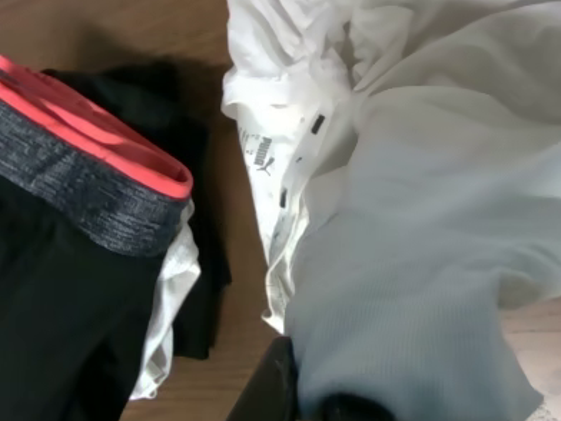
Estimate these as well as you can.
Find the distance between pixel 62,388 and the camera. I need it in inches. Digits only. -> 9.9
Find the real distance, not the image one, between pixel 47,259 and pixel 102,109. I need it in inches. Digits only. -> 4.0
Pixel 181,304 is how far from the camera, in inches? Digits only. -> 11.9
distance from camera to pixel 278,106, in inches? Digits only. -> 12.4
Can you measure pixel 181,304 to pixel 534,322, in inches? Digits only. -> 8.6
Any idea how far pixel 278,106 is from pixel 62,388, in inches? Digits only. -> 8.2
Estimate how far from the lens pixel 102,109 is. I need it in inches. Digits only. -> 11.9
